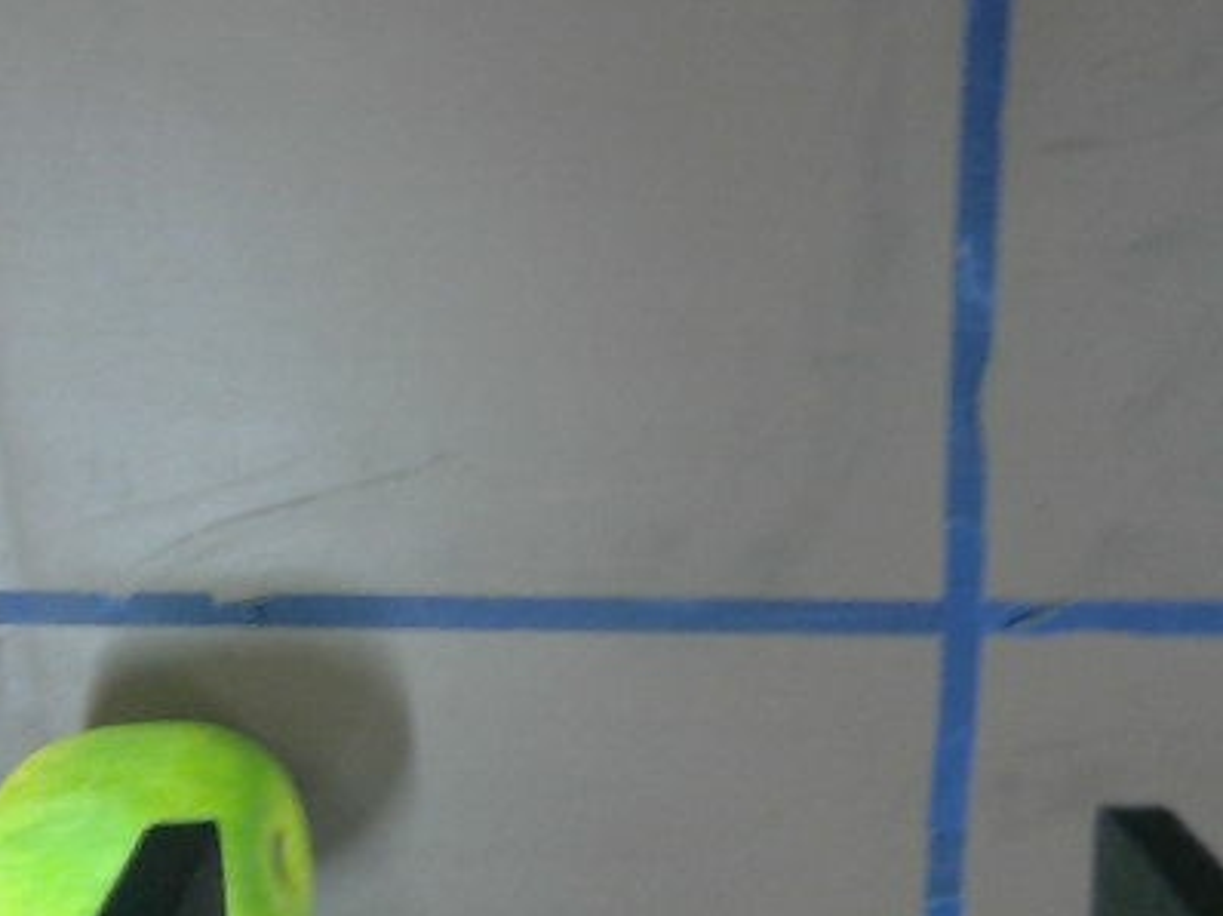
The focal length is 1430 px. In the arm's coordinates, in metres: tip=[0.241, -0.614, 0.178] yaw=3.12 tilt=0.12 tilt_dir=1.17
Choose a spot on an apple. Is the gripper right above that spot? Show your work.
Apple: pixel (56, 831)
Spot straight below the gripper: (634, 415)
Error right in the picture ≈ -0.130 m
Error up in the picture ≈ -0.082 m
Picture right, in the arm's axes = (cos(yaw), sin(yaw)) = (cos(3.12), sin(3.12)) = (-1.000, 0.022)
Picture up, in the arm's axes = (-sin(yaw), cos(yaw)) = (-0.022, -1.000)
Move = error right × picture right + error up × picture up = -0.130 × (-1.000, 0.022) + (-0.082) × (-0.022, -1.000) = (0.132, 0.079) m
Target = tip + move = (0.241, -0.614) + (0.132, 0.079) = (0.373, -0.535) m
Distance to move = √(0.132² + 0.079²) = 0.154 m
Lined up (within 0.02 m)? 0.154 ≥ 0.02, so no
